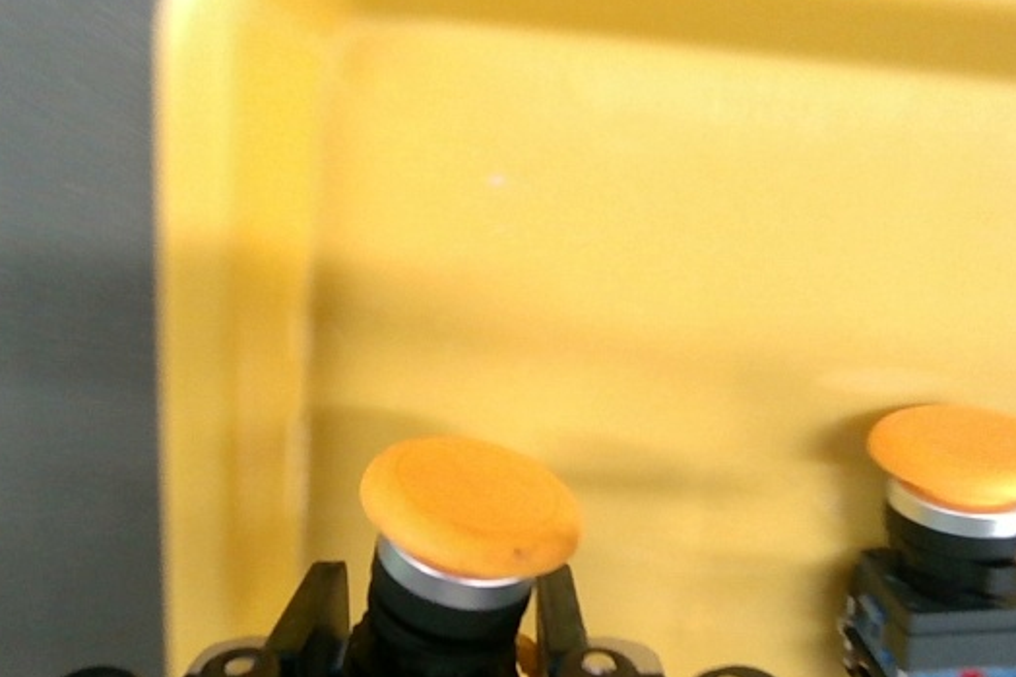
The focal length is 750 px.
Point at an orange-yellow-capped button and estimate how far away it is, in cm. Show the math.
Position in the image: (470, 507)
Opposite edges: (364, 482), (578, 535)
Span in pixels = sqrt((578 - 364)^2 + (535 - 482)^2) = 220 px
Physical span: about 3.7 cm
Distance = focal length * physical span / span in pixels = 750 * 3.7 / 220 = 12.6 cm
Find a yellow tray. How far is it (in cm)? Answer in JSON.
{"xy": [642, 187], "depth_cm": 17.4}
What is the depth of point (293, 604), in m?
0.141
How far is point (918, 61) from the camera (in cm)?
16.3
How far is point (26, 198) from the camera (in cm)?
18.4
